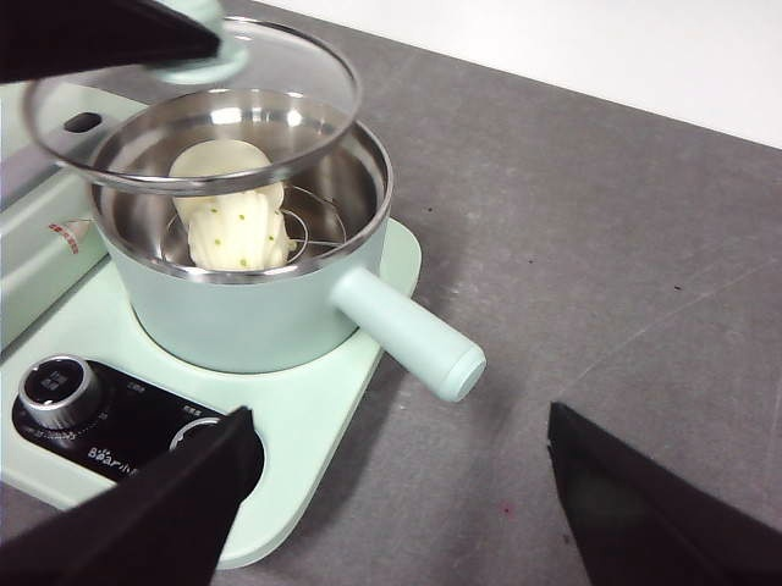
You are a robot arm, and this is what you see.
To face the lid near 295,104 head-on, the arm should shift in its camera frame up.
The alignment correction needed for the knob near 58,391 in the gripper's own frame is 0.168 m to the left and 0.071 m down.
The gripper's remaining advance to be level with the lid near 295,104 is 0.251 m.
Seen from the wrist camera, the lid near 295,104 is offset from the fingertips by 0.065 m to the left.
